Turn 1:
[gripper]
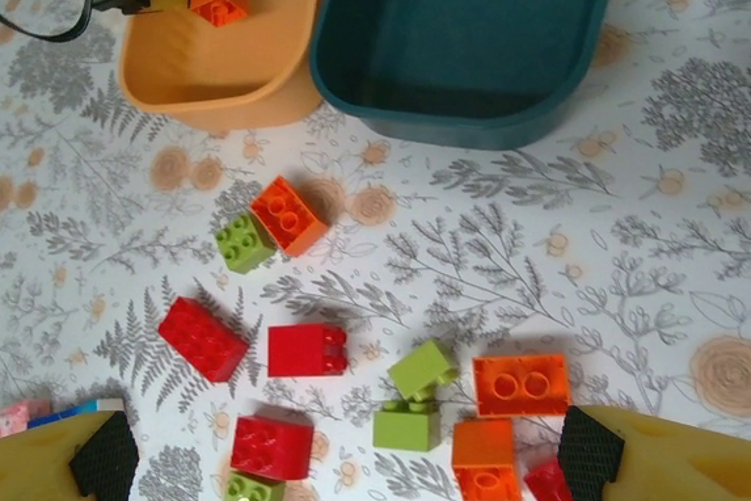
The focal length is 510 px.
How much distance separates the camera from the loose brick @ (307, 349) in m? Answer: 0.310 m
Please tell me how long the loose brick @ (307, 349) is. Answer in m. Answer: 0.049 m
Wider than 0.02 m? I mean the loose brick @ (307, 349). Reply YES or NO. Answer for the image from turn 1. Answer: YES
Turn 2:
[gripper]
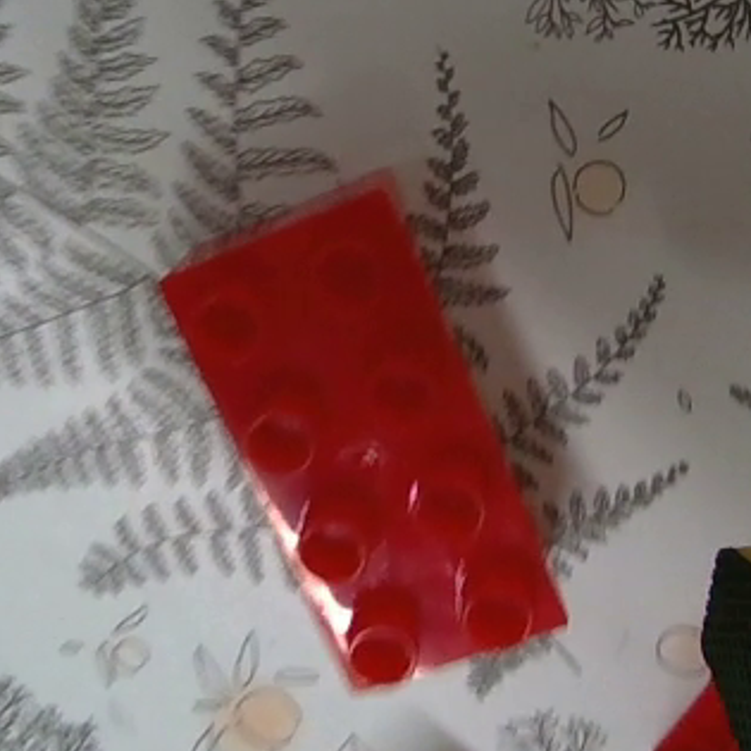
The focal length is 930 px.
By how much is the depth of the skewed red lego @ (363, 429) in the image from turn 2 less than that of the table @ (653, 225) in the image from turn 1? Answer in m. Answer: 0.165 m
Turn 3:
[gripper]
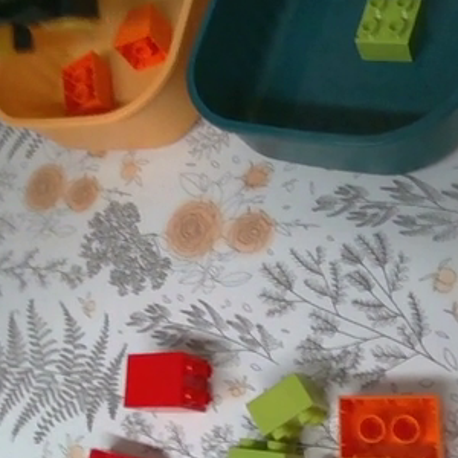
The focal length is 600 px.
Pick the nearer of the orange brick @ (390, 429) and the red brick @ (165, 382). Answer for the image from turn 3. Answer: the orange brick
